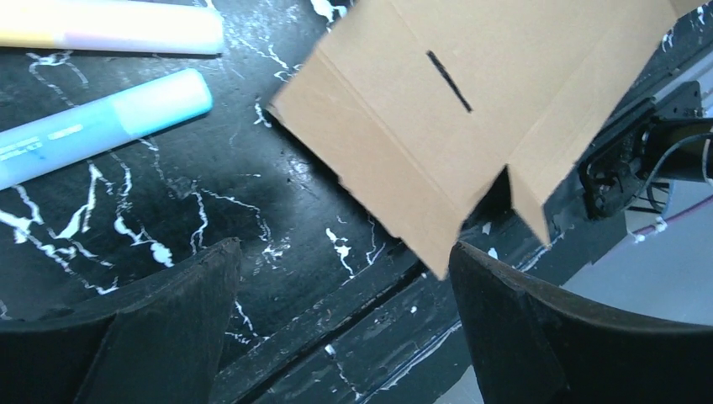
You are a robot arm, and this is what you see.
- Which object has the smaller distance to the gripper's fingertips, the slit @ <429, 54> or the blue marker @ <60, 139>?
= blue marker
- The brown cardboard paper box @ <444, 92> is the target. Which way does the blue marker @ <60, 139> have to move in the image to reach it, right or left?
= right
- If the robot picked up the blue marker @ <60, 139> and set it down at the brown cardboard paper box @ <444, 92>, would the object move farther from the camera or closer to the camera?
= farther
